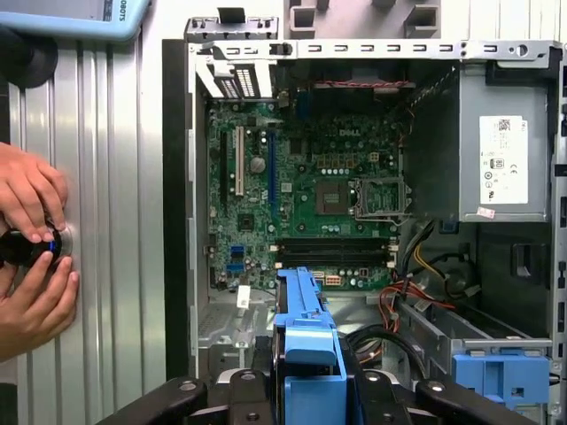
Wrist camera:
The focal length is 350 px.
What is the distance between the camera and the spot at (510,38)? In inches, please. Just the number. 18.2
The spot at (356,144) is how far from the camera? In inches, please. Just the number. 17.6
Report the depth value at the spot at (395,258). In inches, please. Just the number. 17.6
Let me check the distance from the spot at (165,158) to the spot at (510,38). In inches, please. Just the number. 18.8
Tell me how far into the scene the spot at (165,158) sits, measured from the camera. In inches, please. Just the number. 11.5
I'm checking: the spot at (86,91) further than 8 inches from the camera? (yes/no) yes
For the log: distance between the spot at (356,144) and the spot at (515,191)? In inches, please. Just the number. 7.5
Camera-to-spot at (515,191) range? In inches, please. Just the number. 12.1
